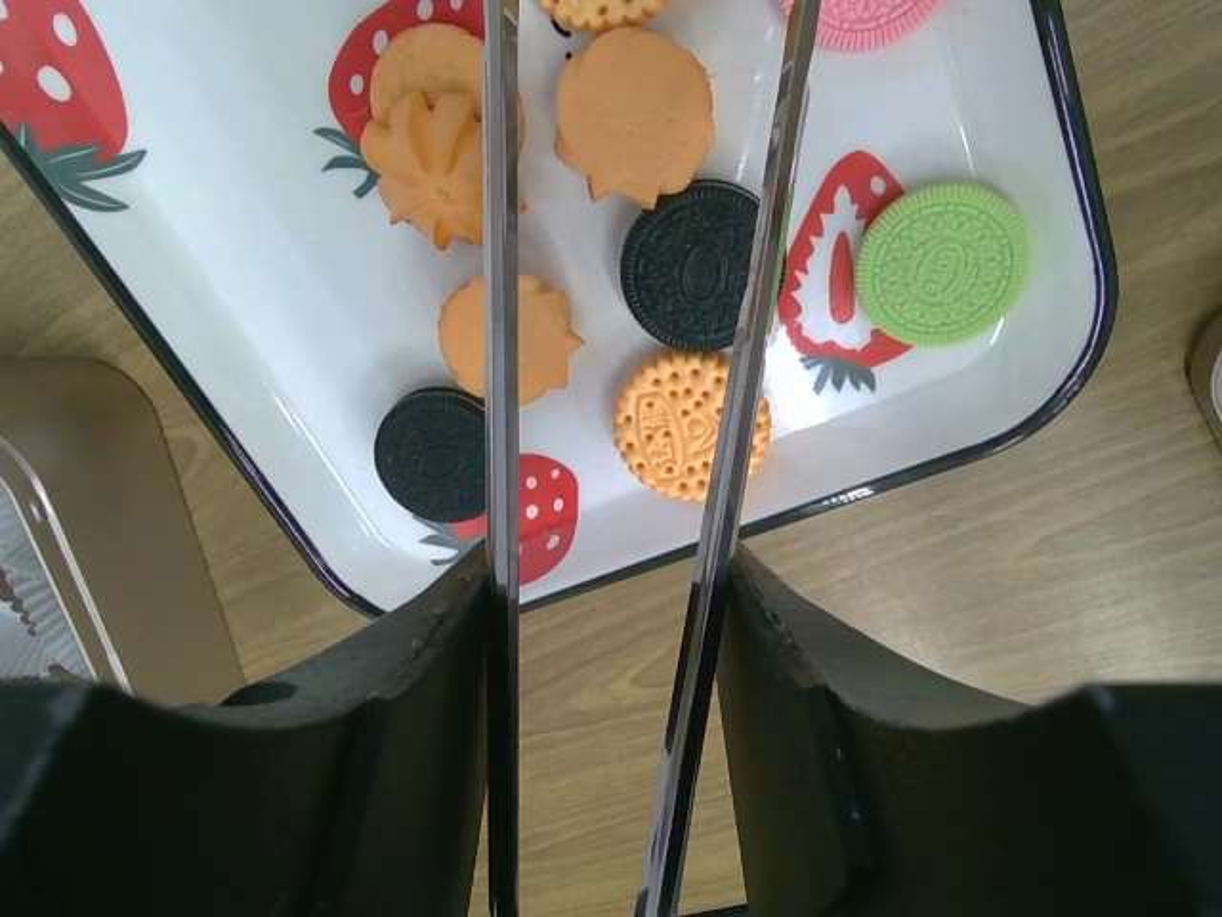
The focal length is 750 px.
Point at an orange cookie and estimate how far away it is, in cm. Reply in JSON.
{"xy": [669, 415], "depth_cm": 22.7}
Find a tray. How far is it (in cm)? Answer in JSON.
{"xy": [201, 172], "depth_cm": 22.3}
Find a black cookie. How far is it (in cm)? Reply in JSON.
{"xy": [430, 438], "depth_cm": 24.0}
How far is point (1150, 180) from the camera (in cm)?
19.7
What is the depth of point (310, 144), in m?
0.216
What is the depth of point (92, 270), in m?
0.228
